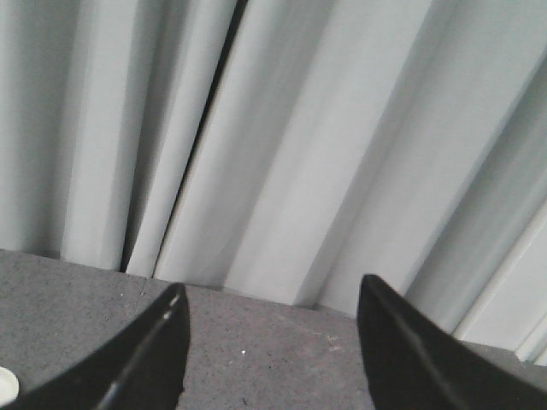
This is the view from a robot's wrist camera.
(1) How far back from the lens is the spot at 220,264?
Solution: Approximately 70.5 centimeters.
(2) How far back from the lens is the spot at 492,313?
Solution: Approximately 71.6 centimeters.
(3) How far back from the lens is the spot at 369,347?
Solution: Approximately 10.2 centimeters.
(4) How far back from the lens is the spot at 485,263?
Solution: Approximately 67.9 centimeters.
